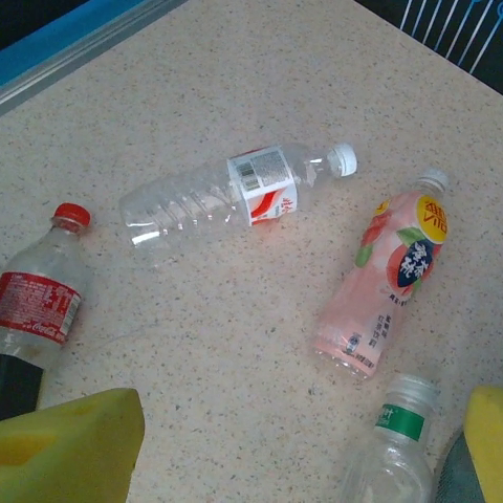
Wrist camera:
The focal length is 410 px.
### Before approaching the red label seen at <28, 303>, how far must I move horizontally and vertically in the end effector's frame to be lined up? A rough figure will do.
219 millimetres left; 107 millimetres down

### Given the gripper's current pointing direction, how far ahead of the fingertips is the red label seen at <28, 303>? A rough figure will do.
208 millimetres

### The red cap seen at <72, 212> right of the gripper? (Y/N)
N

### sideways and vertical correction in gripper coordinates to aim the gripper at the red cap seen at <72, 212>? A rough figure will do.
217 millimetres left; 63 millimetres down

